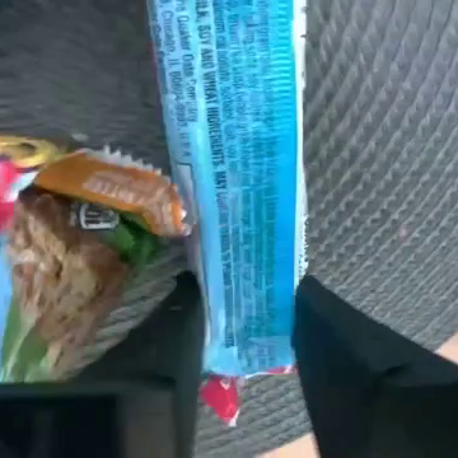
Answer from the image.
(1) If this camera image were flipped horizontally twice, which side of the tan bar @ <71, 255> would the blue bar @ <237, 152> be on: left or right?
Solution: right
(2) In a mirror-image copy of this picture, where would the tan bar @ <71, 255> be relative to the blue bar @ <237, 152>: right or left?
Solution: right
